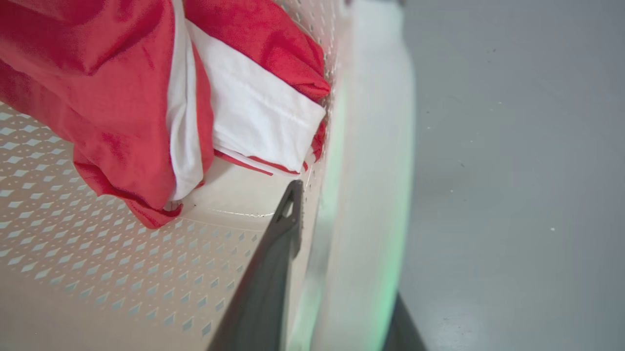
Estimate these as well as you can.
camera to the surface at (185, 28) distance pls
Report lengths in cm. 14.3
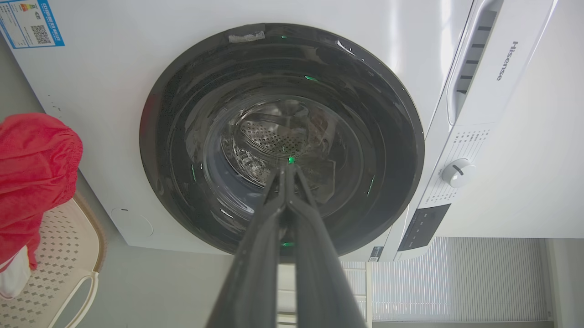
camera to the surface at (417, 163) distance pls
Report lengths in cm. 37.9
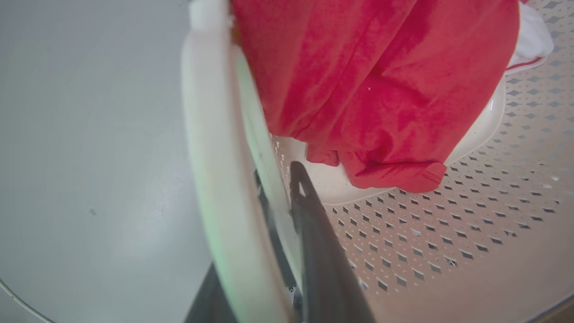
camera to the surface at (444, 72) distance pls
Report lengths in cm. 16.7
